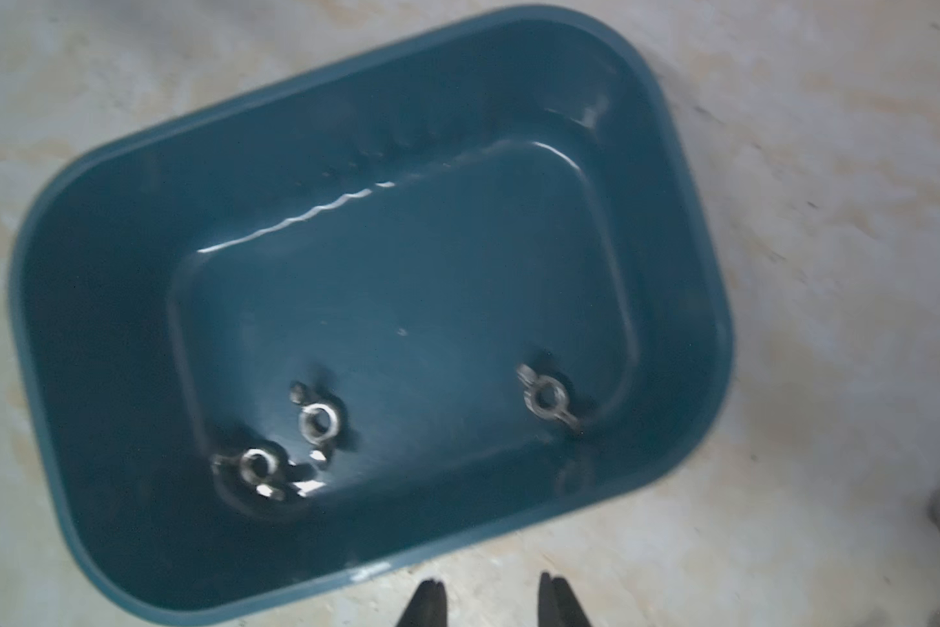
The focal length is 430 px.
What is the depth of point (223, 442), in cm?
20.9
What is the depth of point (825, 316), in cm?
20.6
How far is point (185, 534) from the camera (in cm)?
17.8
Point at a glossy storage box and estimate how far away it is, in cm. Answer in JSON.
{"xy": [422, 219], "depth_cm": 21.6}
